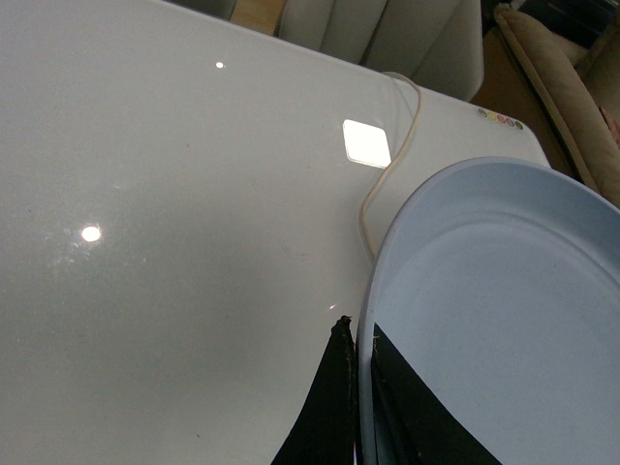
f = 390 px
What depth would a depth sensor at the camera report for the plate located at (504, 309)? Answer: Approx. 147 millimeters.
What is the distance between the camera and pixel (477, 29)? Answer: Approx. 806 millimeters.
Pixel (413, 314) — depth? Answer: Approx. 128 millimeters.
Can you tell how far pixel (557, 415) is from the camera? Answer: Approx. 131 millimeters.
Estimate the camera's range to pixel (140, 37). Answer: Approx. 519 millimeters.
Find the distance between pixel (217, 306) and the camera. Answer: Approx. 380 millimeters.
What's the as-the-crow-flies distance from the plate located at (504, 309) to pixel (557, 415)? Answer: Approx. 38 millimeters.
